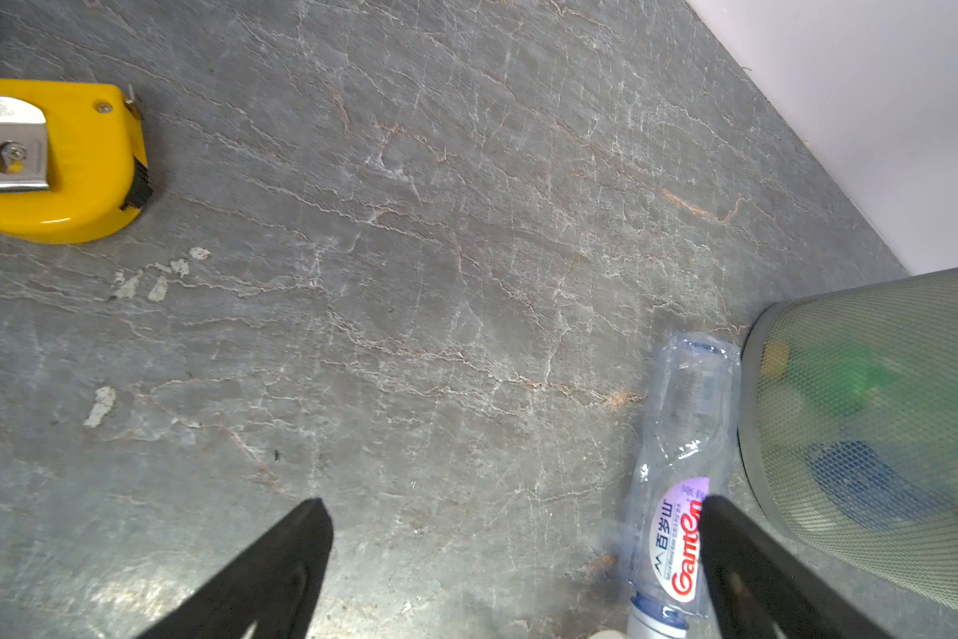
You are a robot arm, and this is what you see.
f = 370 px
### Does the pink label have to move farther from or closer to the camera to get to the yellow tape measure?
closer

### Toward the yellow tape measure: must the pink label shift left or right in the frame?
left

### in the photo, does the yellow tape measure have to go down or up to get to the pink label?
down

